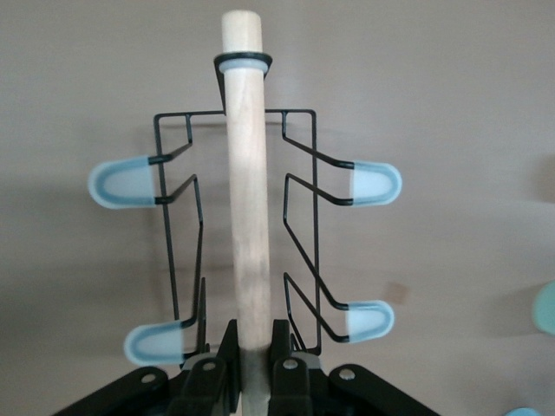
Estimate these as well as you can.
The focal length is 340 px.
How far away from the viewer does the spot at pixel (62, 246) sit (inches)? 12.4 inches
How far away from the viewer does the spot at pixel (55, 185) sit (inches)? 12.1 inches
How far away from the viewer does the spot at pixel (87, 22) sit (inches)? 11.6 inches
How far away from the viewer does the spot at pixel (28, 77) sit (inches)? 11.4 inches
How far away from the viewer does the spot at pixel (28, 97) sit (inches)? 11.5 inches
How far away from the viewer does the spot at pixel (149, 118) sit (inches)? 12.4 inches
